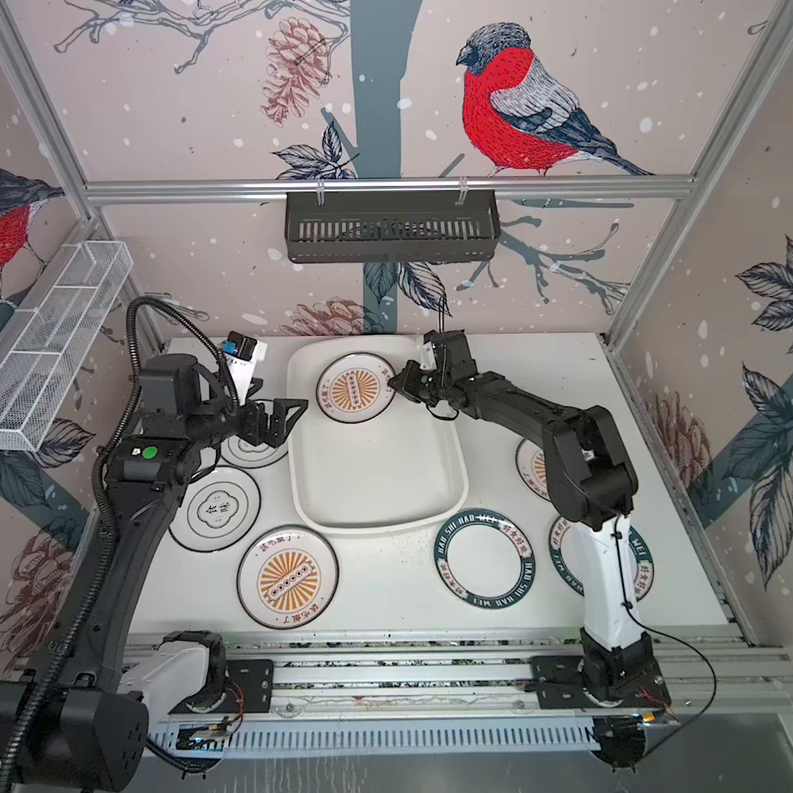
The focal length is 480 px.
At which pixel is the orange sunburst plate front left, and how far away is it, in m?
(287, 575), 0.857 m
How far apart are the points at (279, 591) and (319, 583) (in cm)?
7.0
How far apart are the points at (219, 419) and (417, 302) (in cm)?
71.4
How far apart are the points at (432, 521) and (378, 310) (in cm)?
57.5
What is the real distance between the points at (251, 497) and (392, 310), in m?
0.57
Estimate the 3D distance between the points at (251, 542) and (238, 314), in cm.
59.0
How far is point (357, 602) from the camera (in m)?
0.83
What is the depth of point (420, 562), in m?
0.88
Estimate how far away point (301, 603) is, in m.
0.82
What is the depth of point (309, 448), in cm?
102.7
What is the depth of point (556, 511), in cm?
63.2
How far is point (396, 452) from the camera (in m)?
1.01
